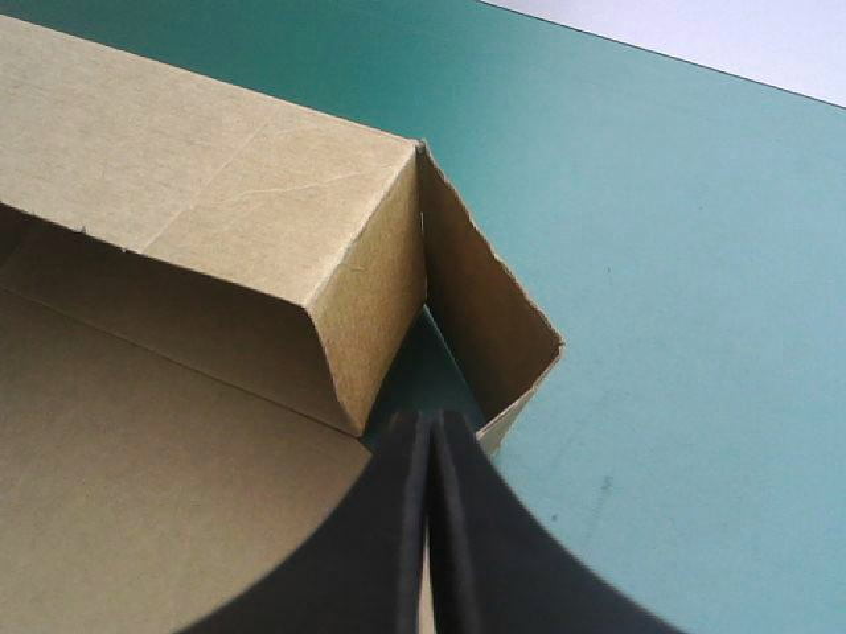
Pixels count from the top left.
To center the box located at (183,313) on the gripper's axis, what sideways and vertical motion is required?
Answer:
Shift 158 mm to the left and 96 mm down.
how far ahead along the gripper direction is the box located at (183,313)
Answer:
Something like 292 mm.
